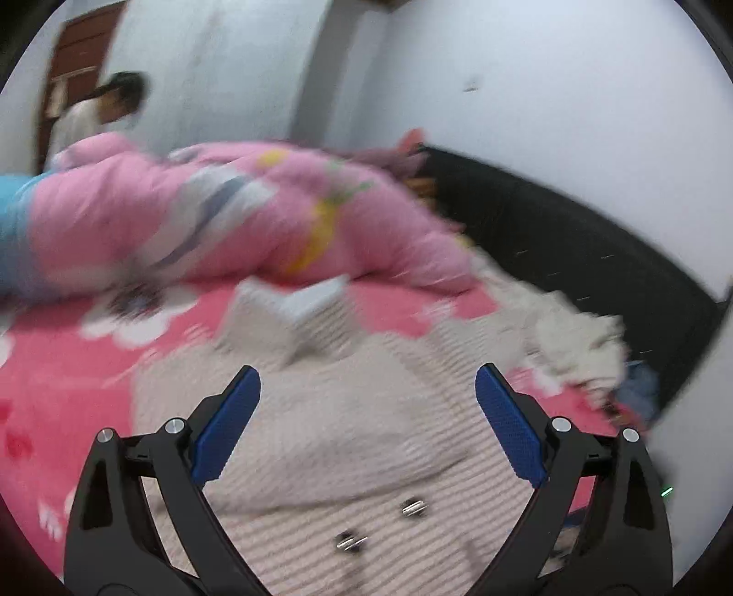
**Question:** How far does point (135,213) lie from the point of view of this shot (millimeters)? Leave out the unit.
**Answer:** 336

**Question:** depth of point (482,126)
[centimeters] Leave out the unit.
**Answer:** 105.9

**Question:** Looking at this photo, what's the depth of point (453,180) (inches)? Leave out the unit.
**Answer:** 47.8

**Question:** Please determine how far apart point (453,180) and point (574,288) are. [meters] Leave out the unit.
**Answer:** 0.762

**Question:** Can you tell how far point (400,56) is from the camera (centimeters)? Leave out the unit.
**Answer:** 164.1

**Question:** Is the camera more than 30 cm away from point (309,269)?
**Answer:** yep

